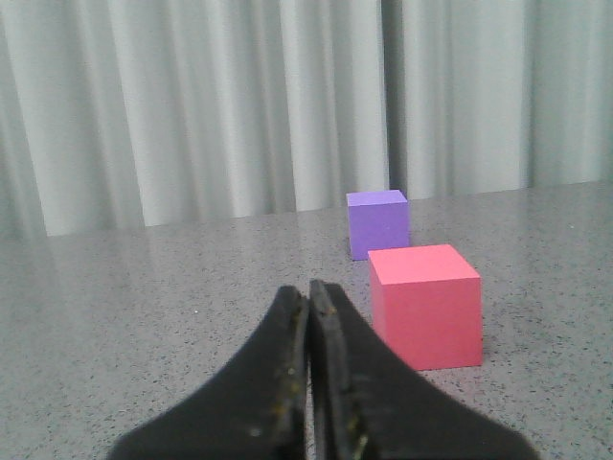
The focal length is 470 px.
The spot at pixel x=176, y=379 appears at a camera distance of 31.2 cm.
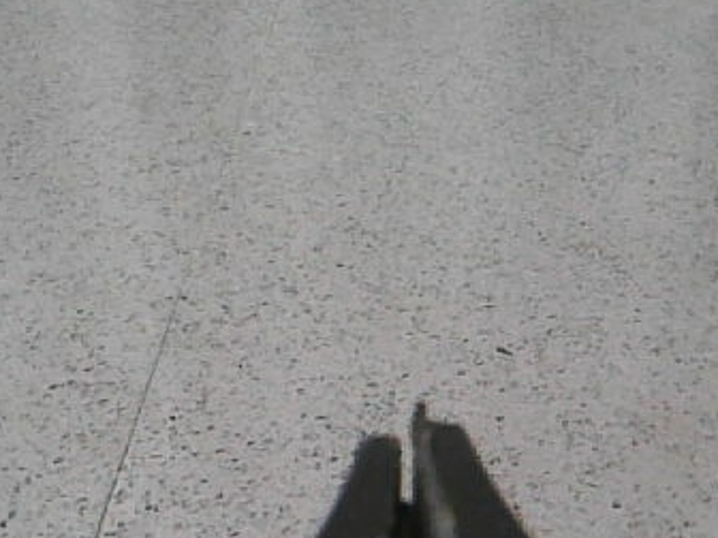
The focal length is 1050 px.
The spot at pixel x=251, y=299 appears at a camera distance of 40.1 cm.
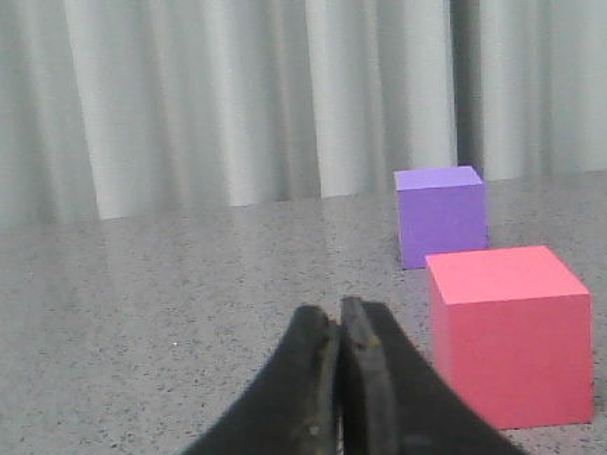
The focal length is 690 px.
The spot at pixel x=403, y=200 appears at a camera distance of 47.7 cm.
